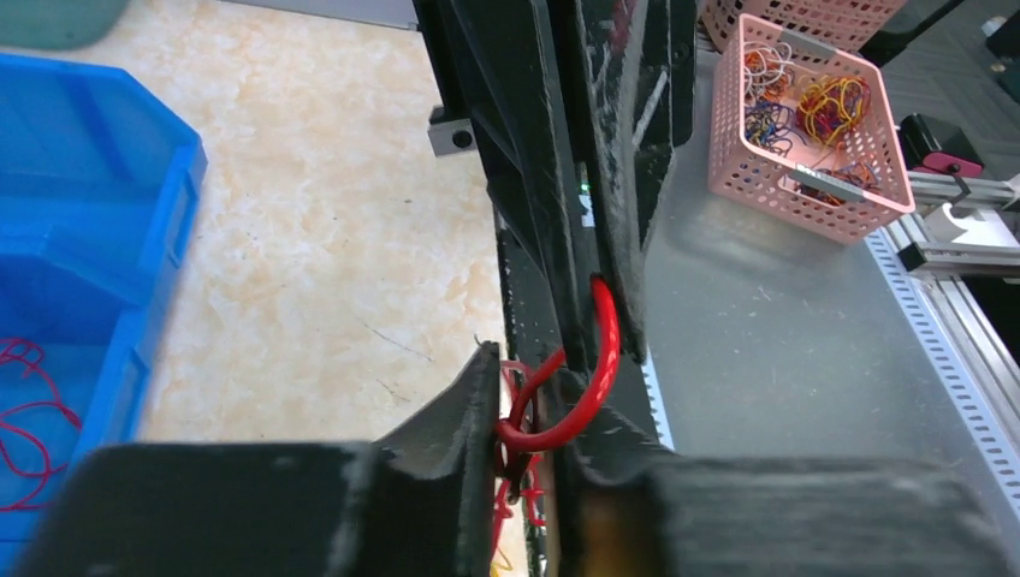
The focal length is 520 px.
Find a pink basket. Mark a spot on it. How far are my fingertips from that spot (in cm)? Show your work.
Where the fingertips would meet: at (518, 356), depth ≈ 14.9 cm
Pink basket: at (755, 177), depth ≈ 57.8 cm
Forward = object depth − fingertip depth = 57.8 − 14.9 = 42.9 cm
Right of the fingertips ≈ 26.6 cm
Down from the fingertips ≈ -14.4 cm
Straight-line distance = √(forward² + right² + down²) = √(42.9² + 26.6² + (-14.4)²) = 52.5 cm
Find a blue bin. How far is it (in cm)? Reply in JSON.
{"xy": [100, 153], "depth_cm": 41.3}
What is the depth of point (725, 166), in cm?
58.3
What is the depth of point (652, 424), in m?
0.441
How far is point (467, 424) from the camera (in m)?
0.087
